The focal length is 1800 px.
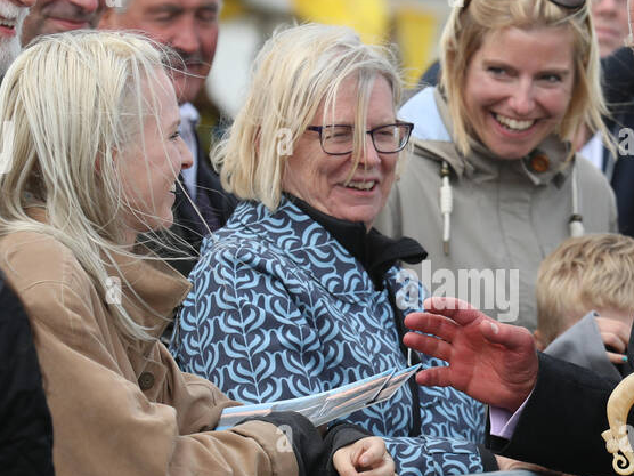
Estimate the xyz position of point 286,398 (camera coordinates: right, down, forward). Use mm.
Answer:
(-62, 329, 3692)

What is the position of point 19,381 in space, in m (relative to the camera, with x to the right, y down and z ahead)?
(-0.45, 0.22, 2.78)

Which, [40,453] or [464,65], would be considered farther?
[464,65]

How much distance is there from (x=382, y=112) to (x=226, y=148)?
1.25ft

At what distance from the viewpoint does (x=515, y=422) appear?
3.48 metres

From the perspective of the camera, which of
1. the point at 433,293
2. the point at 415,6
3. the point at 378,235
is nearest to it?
the point at 378,235

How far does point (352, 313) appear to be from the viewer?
152 inches

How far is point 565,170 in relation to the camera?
194 inches

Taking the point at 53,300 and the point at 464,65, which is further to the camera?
the point at 464,65

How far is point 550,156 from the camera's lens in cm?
487

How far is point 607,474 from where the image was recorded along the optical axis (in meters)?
3.59

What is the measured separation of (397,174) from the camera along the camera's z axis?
13.5 feet

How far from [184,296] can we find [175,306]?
28mm

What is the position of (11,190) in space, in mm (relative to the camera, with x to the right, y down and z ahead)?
(-553, -86, 3339)

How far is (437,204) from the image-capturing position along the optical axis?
476cm

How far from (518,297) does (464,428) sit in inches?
30.0

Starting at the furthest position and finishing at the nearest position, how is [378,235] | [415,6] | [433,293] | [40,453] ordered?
[415,6] → [433,293] → [378,235] → [40,453]

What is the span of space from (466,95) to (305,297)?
1228 mm

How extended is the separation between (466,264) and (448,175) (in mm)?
250

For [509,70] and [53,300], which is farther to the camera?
[509,70]

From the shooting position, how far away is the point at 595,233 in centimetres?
478

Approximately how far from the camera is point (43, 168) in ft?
10.9

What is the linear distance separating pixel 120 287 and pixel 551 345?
1.22 metres
